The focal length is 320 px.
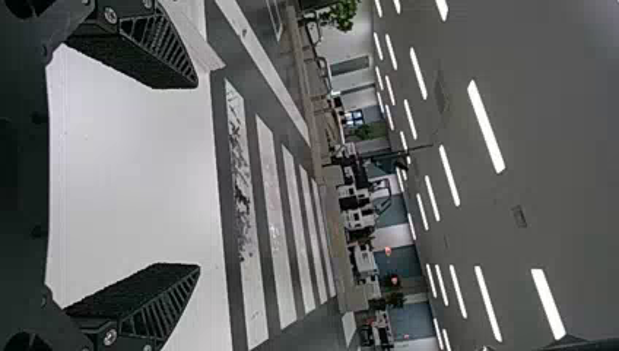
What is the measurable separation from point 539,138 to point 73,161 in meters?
3.57

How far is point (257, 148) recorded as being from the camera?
3.38 metres

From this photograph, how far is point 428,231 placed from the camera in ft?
33.54

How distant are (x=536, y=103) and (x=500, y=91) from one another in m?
0.73

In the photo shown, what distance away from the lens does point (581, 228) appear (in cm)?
262.8

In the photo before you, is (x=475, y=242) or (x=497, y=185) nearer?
(x=497, y=185)

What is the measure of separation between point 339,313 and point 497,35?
5163 millimetres

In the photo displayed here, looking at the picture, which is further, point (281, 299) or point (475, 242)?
point (475, 242)

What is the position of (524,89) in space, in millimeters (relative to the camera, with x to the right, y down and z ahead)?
(2042, -817, 3053)

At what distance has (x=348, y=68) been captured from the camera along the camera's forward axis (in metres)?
13.94

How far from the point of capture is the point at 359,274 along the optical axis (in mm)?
9234

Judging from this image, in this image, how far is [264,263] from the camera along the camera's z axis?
2.90 metres

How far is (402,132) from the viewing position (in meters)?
11.19

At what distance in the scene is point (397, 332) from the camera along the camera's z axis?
43.753 ft

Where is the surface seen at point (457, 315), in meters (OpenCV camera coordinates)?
(3.804, 3.747, 8.372)

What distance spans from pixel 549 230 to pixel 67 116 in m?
3.87

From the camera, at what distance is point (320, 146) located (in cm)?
802.5

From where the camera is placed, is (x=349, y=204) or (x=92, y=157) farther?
(x=349, y=204)

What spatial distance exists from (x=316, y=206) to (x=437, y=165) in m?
3.16

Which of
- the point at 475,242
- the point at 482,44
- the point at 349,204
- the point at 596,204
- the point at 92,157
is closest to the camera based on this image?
the point at 92,157

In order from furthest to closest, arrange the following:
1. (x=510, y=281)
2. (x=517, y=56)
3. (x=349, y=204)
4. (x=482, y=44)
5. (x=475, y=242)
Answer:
(x=349, y=204) → (x=475, y=242) → (x=510, y=281) → (x=482, y=44) → (x=517, y=56)

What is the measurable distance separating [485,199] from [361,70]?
10.68 m

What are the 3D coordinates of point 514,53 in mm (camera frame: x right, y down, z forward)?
(1973, -1191, 3101)
